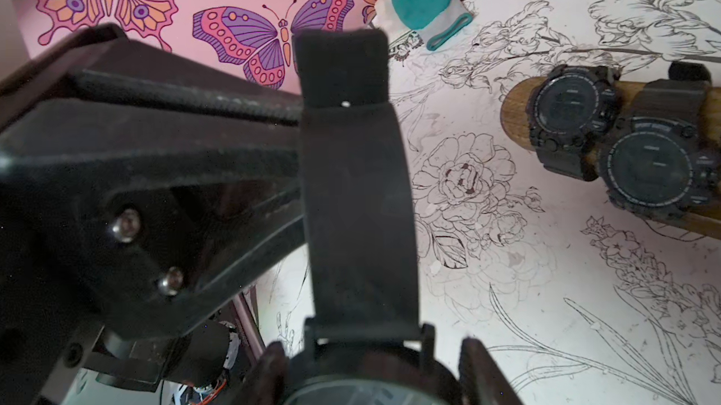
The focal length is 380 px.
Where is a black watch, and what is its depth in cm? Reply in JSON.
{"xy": [658, 160], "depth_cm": 19.3}
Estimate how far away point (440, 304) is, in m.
0.32
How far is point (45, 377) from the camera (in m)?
0.09
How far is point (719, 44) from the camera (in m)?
0.30
